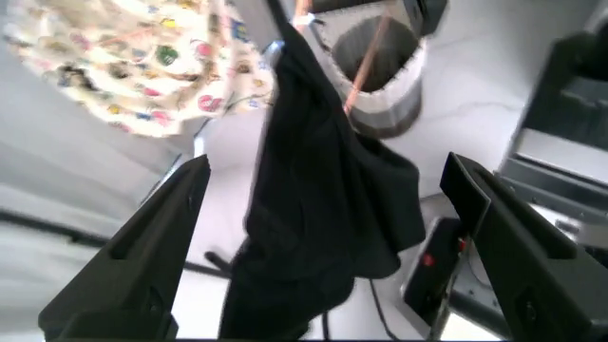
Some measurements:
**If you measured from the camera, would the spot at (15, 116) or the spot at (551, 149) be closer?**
spot at (551, 149)

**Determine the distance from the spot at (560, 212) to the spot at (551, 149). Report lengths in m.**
0.097

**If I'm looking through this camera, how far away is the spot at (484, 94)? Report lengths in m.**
1.321

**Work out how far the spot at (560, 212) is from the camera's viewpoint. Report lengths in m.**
0.468

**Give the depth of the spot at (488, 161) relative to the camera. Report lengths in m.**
1.195

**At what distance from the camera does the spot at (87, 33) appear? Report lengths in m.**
0.537

